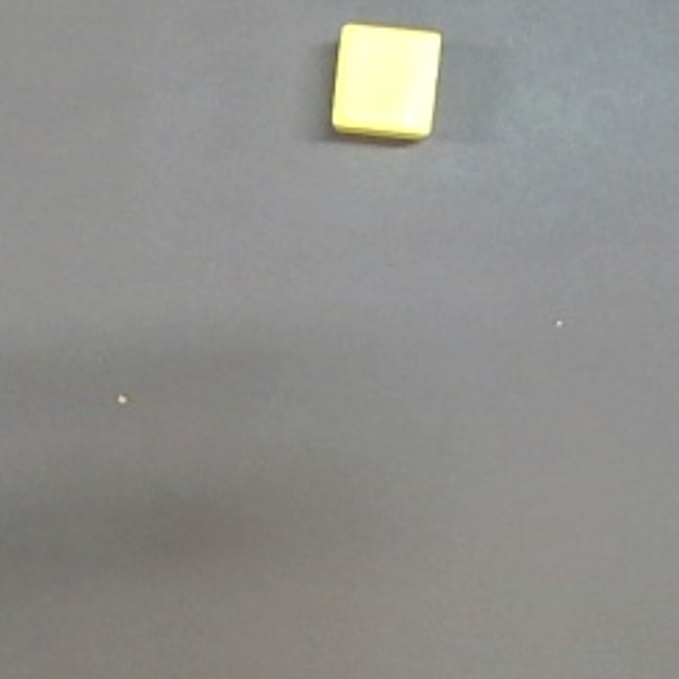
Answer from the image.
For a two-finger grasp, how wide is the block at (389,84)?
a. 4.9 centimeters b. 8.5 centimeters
a
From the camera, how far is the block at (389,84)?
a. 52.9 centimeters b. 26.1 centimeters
a
